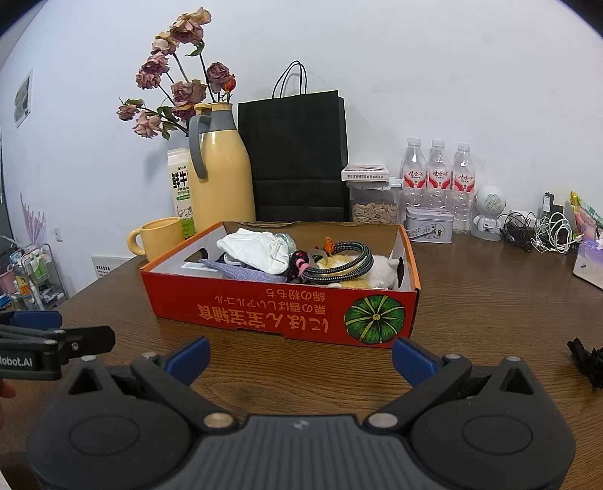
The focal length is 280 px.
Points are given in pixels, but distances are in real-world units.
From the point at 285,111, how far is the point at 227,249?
0.38 meters

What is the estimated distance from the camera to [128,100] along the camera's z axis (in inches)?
22.15

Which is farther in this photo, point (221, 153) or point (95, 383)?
point (221, 153)

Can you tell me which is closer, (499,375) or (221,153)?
(499,375)

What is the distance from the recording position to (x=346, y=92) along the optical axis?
59.2cm

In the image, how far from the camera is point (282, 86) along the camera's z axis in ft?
2.04

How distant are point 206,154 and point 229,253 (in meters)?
0.25

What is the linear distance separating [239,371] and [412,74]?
28.46 inches

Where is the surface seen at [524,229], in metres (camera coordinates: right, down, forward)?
(0.543, -0.104, 0.520)

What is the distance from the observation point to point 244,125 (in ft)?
1.96

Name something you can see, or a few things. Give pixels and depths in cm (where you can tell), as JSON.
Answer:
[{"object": "coiled braided cable", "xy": [339, 264]}, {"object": "red cardboard box", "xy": [263, 305], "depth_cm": 28.5}, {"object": "crumpled white cloth", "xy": [256, 250], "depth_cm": 37.6}, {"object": "tin", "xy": [430, 224], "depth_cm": 54.7}, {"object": "plush toy", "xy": [381, 271], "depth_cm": 35.3}]

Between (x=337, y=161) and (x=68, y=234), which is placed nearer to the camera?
(x=337, y=161)

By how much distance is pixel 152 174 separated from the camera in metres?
0.84

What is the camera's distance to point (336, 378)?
0.24 m

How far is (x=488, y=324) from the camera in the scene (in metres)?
0.29

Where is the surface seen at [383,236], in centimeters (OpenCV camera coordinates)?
(13.4, -5.9, 44.8)

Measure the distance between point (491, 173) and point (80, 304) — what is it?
0.96m

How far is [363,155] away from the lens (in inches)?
25.74
